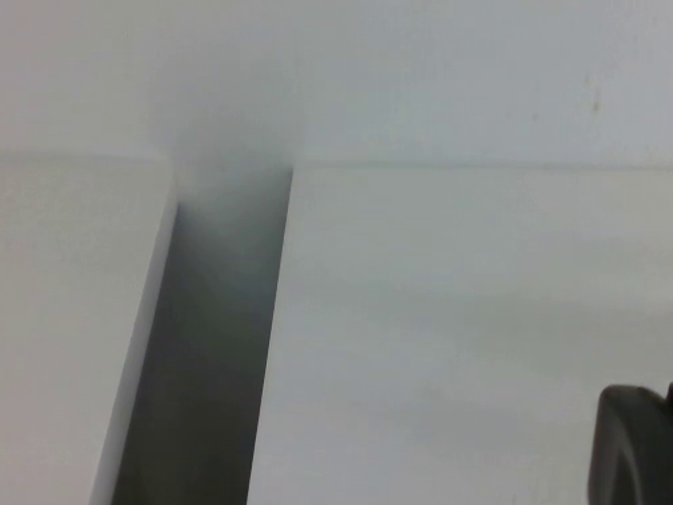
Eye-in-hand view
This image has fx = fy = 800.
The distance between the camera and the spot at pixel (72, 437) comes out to 39 cm.
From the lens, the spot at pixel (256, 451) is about 38 cm away.
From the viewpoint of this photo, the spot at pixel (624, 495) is 10 cm away.
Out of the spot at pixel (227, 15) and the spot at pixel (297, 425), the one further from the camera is the spot at pixel (227, 15).
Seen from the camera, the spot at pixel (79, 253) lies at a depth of 52 cm.
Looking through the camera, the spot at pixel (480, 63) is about 58 cm away.
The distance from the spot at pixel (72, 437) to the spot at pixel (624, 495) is 34 cm.
